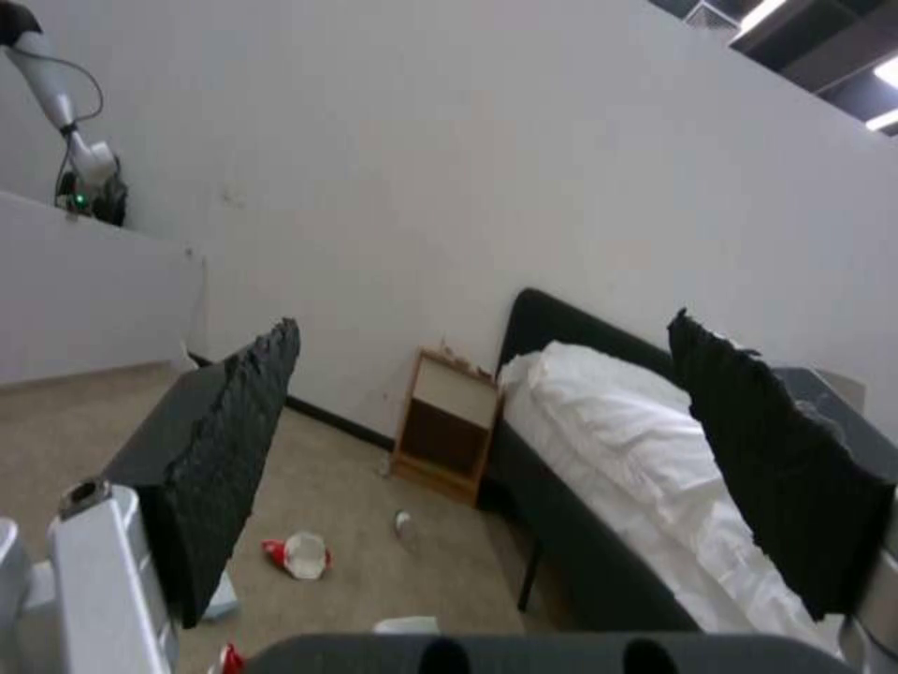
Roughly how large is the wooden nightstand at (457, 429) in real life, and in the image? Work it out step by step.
Actual size ~ 39.3 cm
Edges: (404, 416), (490, 437)
Apparent size = sqrt((490 - 404)**2 + (437 - 416)**2) = 89 px
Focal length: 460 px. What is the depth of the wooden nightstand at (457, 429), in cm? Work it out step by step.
Distance from the camera = focal length * actual size / apparent size = 460 * 39.3 / 89 = 203.1 cm
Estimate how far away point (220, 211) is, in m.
2.176
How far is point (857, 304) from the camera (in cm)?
252.9
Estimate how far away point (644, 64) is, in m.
2.335
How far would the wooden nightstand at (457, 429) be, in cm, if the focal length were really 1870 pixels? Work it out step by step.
Distance from the camera = focal length * actual size / apparent size = 1870 * 39.3 / 89 = 825.7 cm
